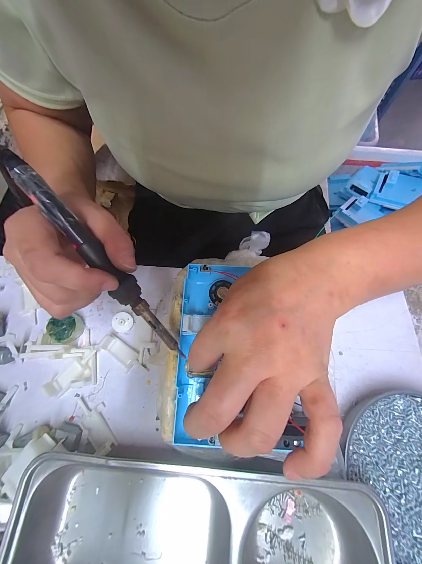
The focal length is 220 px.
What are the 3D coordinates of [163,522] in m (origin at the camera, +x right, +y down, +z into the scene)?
(-0.041, 0.211, 0.193)

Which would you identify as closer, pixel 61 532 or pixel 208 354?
pixel 208 354

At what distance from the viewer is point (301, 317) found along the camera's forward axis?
13.5 cm

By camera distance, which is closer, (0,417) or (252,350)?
(252,350)

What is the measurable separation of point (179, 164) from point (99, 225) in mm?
99

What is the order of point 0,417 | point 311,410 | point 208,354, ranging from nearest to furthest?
point 311,410
point 208,354
point 0,417

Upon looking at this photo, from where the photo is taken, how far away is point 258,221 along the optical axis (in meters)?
0.33

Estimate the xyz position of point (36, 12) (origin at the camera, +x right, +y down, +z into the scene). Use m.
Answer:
(-0.129, -0.199, 0.162)

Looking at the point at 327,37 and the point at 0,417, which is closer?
the point at 327,37

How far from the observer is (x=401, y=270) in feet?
0.50

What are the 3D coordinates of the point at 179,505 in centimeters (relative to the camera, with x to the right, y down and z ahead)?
(-2.8, 20.0, 19.6)

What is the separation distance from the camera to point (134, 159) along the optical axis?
222 mm

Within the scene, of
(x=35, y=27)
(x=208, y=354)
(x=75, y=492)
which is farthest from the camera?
(x=75, y=492)

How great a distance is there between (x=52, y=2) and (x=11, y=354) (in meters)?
0.30

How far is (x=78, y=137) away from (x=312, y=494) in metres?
0.49

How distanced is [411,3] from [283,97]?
7.2 cm

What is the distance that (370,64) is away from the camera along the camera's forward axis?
147 mm

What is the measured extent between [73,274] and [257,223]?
26.5 cm

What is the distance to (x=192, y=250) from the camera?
0.33 metres

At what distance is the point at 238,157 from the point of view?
7.93 inches

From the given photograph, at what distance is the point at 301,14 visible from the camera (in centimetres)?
12.9

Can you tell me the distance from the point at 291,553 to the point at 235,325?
0.21m

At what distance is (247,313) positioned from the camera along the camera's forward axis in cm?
12.9
